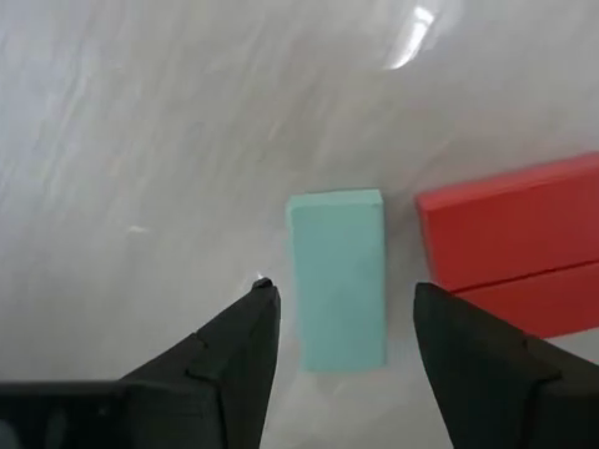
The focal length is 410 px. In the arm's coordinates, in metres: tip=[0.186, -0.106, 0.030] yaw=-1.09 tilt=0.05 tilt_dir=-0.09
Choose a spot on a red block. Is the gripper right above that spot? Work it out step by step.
Red block: at (521, 223)
Where the gripper would land: (342, 267)
Error right in the picture ≈ 0.056 m
Error up in the picture ≈ 0.014 m
Picture right, in the arm's axes = (cos(yaw), sin(yaw)) = (cos(-1.09), sin(-1.09)) = (0.462, -0.887)
Picture up, in the arm's axes = (-sin(yaw), cos(yaw)) = (0.887, 0.462)
Move = error right * picture right + error up * picture up = 0.056 * (0.462, -0.887) + 0.014 * (0.887, 0.462) = (0.038, -0.043) m
Goal = tip + move = (0.186, -0.106) + (0.038, -0.043) = (0.224, -0.149) m
Distance to move = sqrt(0.038^2 + (-0.043)^2) = 0.057 m
Lined up (within 0.02 m)? 0.057 >= 0.02, so no
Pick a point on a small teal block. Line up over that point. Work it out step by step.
Small teal block: at (335, 218)
Where the gripper would land: (342, 267)
Error right in the picture ≈ -0.002 m
Error up in the picture ≈ 0.016 m
Picture right, in the arm's axes = (cos(yaw), sin(yaw)) = (cos(-1.09), sin(-1.09)) = (0.462, -0.887)
Picture up, in the arm's axes = (-sin(yaw), cos(yaw)) = (0.887, 0.462)
Move = error right * picture right + error up * picture up = -0.002 * (0.462, -0.887) + 0.016 * (0.887, 0.462) = (0.013, 0.009) m
Goal = tip + move = (0.186, -0.106) + (0.013, 0.009) = (0.199, -0.097) m
Distance to move = sqrt(0.013^2 + 0.009^2) = 0.016 m
Already lined up (within 0.02 m)? 0.016 < 0.02, so yes
